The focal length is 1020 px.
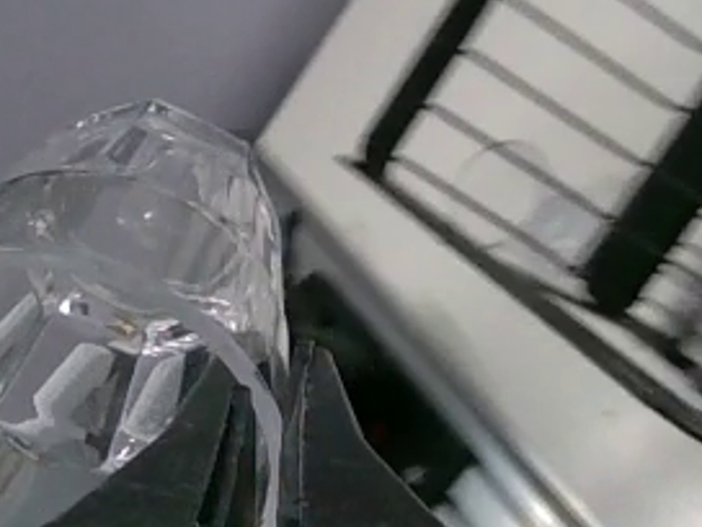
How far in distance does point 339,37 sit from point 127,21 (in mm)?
169

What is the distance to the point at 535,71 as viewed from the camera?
66.5 cm

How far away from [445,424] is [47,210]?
19.95 inches

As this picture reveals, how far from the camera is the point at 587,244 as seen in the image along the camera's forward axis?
598 millimetres

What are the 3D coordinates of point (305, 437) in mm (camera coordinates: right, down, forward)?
(-5, 18, 104)

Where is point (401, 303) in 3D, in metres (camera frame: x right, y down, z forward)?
(0.033, 0.027, 0.688)

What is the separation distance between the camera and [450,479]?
0.61 m

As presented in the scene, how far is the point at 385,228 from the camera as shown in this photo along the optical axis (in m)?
0.72

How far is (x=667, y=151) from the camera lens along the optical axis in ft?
1.66

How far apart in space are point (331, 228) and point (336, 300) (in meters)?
0.08

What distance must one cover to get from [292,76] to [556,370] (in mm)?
402

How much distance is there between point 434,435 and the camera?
0.62m

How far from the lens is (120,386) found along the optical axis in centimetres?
16.1

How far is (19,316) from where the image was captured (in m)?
0.15

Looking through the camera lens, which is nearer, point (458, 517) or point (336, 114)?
point (458, 517)

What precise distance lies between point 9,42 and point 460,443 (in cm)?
43.5

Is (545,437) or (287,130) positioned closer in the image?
(545,437)

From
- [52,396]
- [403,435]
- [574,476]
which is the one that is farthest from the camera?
[403,435]

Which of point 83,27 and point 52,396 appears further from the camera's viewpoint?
point 83,27

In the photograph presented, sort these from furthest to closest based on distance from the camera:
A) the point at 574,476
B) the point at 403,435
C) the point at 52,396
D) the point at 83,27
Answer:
1. the point at 83,27
2. the point at 403,435
3. the point at 574,476
4. the point at 52,396

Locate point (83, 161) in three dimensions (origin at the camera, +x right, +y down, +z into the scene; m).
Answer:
(-0.042, -0.016, 0.156)

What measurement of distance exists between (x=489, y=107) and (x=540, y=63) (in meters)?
0.04

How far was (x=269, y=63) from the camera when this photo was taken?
2.823 feet
